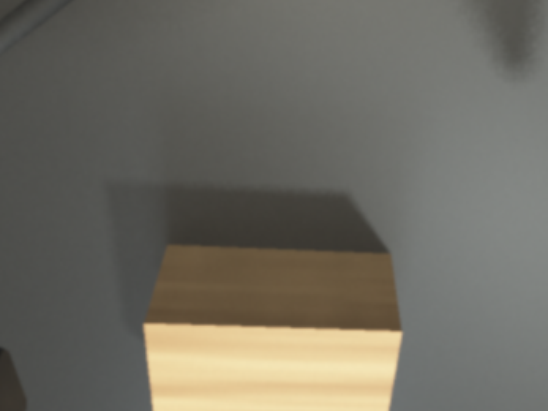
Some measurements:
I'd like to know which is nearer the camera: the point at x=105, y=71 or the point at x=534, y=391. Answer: The point at x=105, y=71.
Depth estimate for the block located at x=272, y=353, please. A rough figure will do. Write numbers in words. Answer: Twelve centimetres.
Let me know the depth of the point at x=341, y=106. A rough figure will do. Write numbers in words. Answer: Twelve centimetres.
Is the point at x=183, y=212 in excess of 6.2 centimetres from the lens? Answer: Yes.
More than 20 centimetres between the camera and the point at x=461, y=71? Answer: No.
